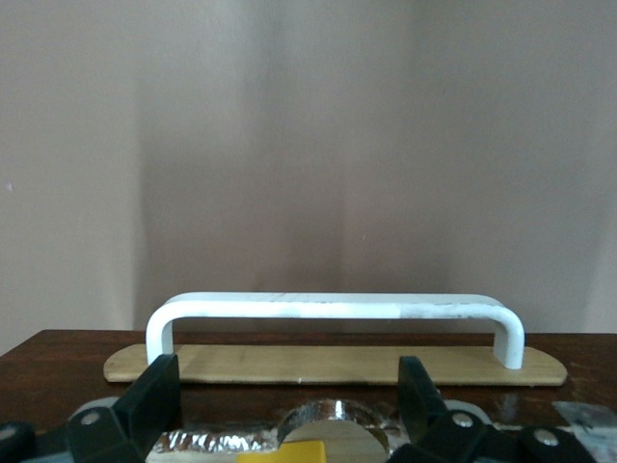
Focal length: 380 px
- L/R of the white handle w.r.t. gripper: right
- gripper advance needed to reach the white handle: 1.9 cm
